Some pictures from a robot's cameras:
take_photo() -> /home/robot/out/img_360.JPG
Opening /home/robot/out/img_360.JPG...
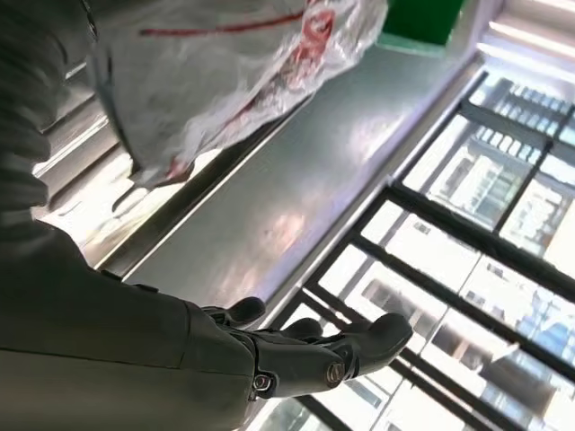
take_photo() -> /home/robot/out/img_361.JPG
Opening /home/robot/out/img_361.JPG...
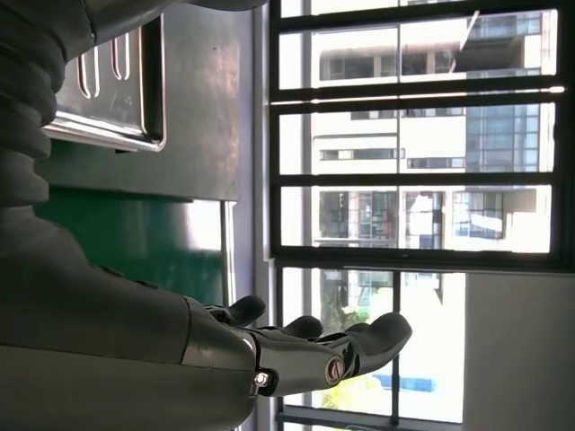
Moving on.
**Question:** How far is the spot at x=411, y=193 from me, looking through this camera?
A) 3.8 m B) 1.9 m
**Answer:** B

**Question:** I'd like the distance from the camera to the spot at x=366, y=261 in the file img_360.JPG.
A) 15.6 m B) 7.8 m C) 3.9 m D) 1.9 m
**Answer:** D

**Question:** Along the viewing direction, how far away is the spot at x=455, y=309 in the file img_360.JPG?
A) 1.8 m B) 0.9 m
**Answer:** A

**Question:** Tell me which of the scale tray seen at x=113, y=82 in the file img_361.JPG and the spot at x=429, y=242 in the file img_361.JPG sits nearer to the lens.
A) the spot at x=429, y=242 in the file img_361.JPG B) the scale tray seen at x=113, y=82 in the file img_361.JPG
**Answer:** B

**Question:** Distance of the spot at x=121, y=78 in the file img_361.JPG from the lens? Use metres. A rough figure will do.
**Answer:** 0.4 m.

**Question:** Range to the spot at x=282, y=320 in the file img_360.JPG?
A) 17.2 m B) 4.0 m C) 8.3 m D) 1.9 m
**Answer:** D

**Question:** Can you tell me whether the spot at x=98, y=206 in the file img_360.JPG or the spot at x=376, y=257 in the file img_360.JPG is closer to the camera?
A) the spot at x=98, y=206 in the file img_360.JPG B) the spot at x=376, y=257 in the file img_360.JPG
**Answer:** A

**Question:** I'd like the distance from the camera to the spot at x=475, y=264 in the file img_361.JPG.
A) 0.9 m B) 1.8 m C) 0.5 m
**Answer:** B

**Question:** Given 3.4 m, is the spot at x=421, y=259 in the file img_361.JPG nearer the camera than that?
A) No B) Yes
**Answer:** B

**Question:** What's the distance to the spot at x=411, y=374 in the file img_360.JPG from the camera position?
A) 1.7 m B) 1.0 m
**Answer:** A

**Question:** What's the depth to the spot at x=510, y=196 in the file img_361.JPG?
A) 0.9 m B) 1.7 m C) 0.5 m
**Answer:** B

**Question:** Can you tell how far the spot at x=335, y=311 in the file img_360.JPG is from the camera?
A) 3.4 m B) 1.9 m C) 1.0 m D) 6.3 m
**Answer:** B

